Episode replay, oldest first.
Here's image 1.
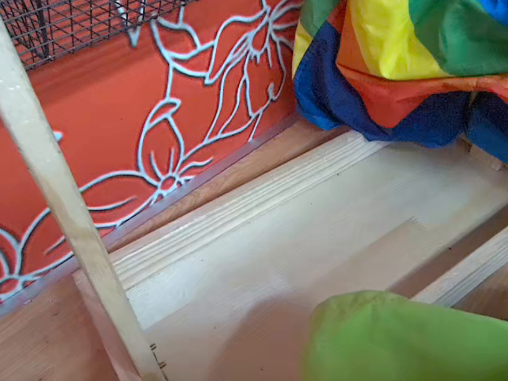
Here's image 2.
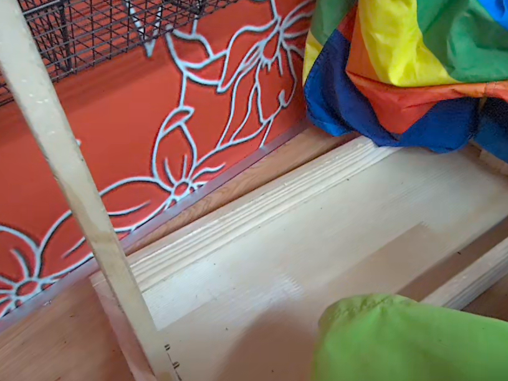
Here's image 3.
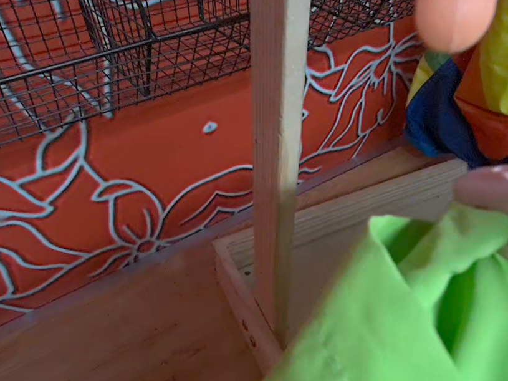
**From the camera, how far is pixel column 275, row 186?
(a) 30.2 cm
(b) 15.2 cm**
(a)

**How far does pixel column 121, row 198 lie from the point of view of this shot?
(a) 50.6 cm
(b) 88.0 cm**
(a)

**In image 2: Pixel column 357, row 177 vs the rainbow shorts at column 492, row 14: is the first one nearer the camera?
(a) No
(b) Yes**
(a)

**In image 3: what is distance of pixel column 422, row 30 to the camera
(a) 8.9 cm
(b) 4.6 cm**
(a)

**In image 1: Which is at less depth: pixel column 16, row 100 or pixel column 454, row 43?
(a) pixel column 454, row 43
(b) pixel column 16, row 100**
(b)

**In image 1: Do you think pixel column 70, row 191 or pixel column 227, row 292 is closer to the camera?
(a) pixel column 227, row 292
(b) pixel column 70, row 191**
(b)

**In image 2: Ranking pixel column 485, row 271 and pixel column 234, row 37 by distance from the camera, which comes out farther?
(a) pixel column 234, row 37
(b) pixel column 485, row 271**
(a)

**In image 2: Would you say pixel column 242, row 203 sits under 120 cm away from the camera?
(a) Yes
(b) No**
(a)

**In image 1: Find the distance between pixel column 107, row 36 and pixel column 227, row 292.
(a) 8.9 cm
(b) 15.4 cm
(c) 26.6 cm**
(c)

